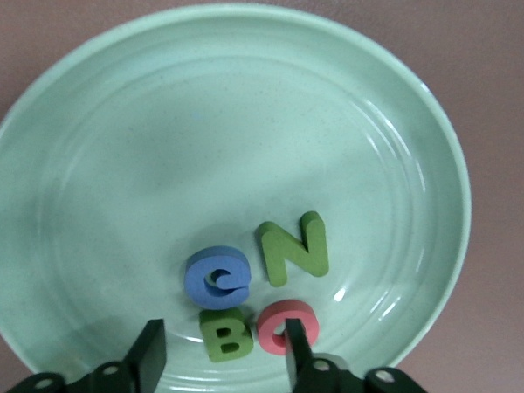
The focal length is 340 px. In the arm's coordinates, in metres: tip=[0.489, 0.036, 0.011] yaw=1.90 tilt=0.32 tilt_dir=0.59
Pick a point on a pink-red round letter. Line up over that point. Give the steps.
Pink-red round letter: at (267, 331)
Where the gripper would land: (223, 327)
Error right in the image ~ 0.022 m
Error up in the image ~ -0.006 m
Image right, in the arm's axes = (cos(yaw), sin(yaw)) = (cos(1.90), sin(1.90)) = (-0.323, 0.946)
Image up, in the arm's axes = (-sin(yaw), cos(yaw)) = (-0.946, -0.323)
Move = error right * image right + error up * image up = 0.022 * (-0.323, 0.946) + (-0.006) * (-0.946, -0.323) = (-0.001, 0.023) m
Target = tip + move = (0.489, 0.036) + (-0.001, 0.023) = (0.488, 0.059) m
Length of the move = sqrt((-0.001)**2 + 0.023**2) = 0.023 m
Already lined up (within 0.02 m)? 0.023 >= 0.02, so no
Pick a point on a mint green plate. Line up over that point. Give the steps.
Mint green plate: at (71, 114)
Where the gripper would land: (223, 327)
Error right in the image ~ -0.050 m
Error up in the image ~ 0.105 m
Image right, in the arm's axes = (cos(yaw), sin(yaw)) = (cos(1.90), sin(1.90)) = (-0.323, 0.946)
Image up, in the arm's axes = (-sin(yaw), cos(yaw)) = (-0.946, -0.323)
Move = error right * image right + error up * image up = -0.050 * (-0.323, 0.946) + 0.105 * (-0.946, -0.323) = (-0.083, -0.081) m
Target = tip + move = (0.489, 0.036) + (-0.083, -0.081) = (0.406, -0.045) m
Length of the move = sqrt((-0.083)**2 + (-0.081)**2) = 0.116 m
Already lined up (within 0.02 m)? 0.116 >= 0.02, so no
